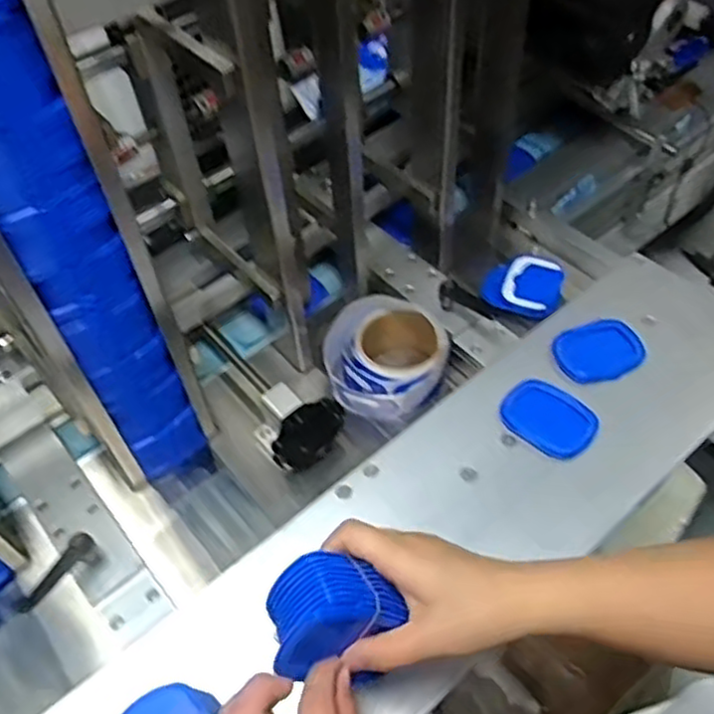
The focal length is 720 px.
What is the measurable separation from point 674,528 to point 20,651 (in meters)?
1.094

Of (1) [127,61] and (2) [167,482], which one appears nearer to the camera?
(1) [127,61]

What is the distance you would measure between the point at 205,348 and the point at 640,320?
1.455 ft

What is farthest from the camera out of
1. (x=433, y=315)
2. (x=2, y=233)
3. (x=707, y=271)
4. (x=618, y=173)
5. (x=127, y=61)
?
(x=707, y=271)

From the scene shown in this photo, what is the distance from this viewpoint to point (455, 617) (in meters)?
0.413

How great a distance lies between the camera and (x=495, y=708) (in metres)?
1.304

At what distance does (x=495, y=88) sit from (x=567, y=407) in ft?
1.166

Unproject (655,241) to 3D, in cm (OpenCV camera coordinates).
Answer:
(53.4, -20.7, 128.7)

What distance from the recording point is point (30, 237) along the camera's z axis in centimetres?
45.2

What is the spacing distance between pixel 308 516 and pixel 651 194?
0.696m

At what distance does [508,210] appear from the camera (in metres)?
0.855

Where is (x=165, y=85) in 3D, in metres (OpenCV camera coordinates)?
(-0.157, -0.223, 0.591)

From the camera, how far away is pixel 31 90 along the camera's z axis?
400 millimetres

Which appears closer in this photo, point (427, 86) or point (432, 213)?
point (427, 86)

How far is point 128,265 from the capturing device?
516mm

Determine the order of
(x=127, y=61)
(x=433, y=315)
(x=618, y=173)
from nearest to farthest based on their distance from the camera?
(x=127, y=61), (x=433, y=315), (x=618, y=173)

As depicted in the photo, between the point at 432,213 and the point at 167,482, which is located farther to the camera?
the point at 432,213

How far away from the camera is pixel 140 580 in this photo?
577 mm

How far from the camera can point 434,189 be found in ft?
2.406

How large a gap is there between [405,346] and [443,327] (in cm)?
5.2

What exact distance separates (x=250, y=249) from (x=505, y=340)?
263 millimetres

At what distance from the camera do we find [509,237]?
0.871 metres

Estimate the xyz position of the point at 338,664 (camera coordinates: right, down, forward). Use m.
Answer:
(-0.011, 0.177, 0.414)
